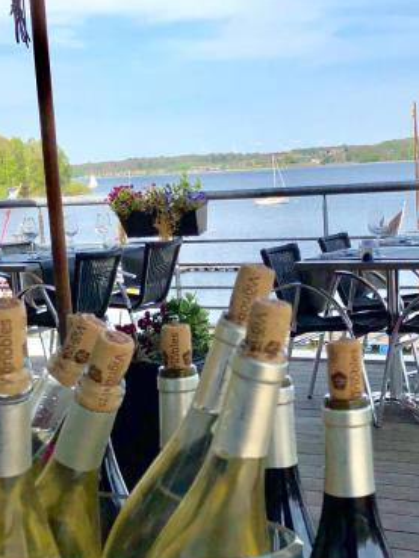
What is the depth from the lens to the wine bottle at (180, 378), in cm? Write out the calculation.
Opposite edges: (166, 324), (166, 446)
Physical span parallel to the image plane: about 7.5 cm
Span in pixels = 446 - 324 = 122 px
Focal length: about 1000 px
Distance from the camera = focal length * physical span / span in pixels = 1000 * 7.5 / 122 = 61.5 cm
